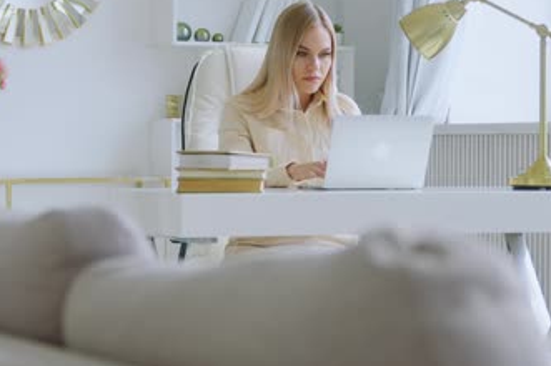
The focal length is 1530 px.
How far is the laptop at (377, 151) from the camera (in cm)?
349.0
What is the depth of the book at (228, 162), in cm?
329.5
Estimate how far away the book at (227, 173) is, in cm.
329.3
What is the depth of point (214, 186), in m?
3.293
